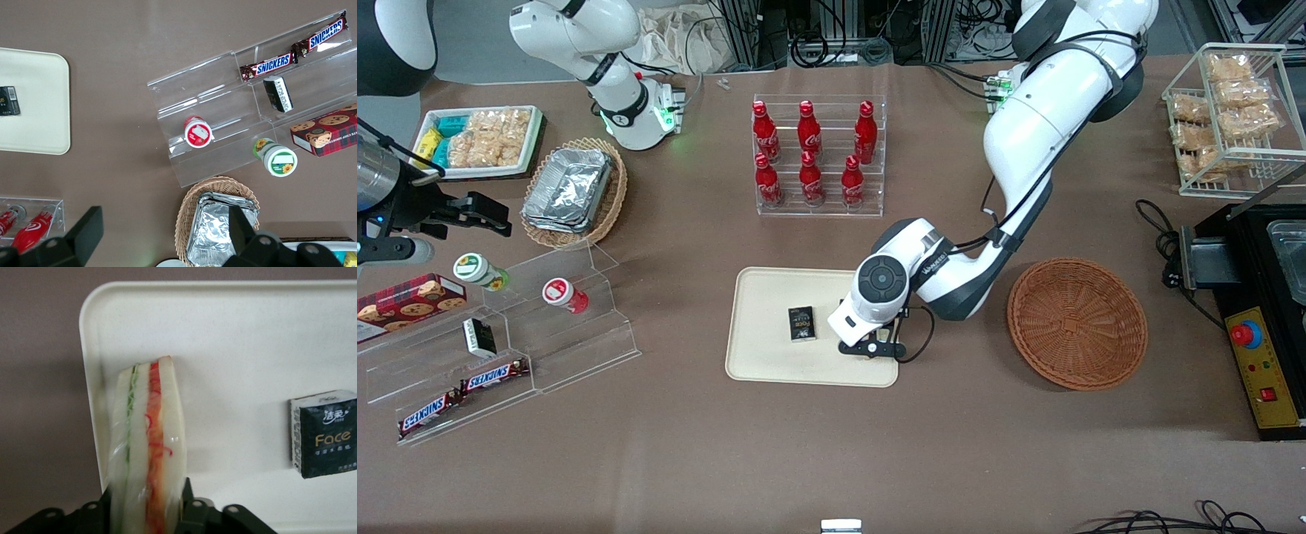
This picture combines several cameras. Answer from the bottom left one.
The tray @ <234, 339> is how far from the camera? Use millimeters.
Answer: 191 mm.
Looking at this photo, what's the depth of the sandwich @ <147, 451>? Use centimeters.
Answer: 11.8 cm.
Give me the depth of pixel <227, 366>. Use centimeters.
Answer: 19.8 cm.
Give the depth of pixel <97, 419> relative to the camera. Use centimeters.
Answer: 20.5 cm.
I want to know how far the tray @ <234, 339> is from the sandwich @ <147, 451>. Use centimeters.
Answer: 12.8 cm.
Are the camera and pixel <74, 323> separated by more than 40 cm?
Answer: No.
